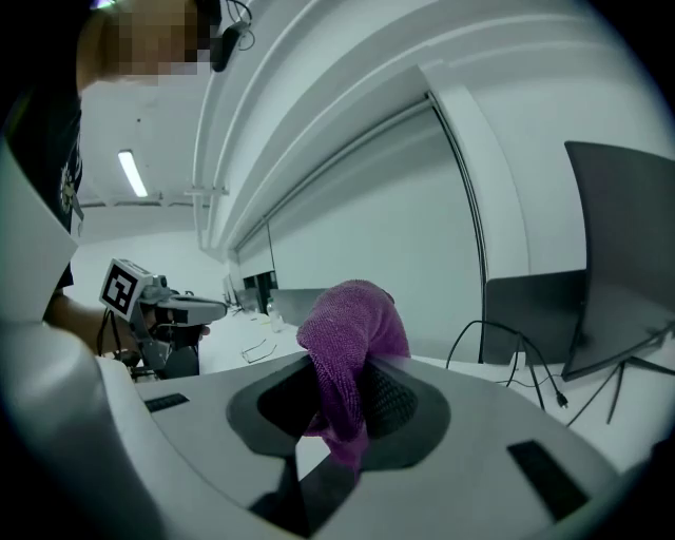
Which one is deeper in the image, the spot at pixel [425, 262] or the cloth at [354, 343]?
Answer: The spot at pixel [425, 262]
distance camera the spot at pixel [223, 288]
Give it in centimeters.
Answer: 299.4 cm
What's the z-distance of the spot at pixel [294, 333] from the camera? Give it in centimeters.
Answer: 86.1 cm
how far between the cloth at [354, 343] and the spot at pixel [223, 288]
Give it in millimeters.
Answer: 3893 mm
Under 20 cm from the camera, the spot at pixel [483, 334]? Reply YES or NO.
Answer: NO
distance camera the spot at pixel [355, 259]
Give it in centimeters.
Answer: 90.7 cm
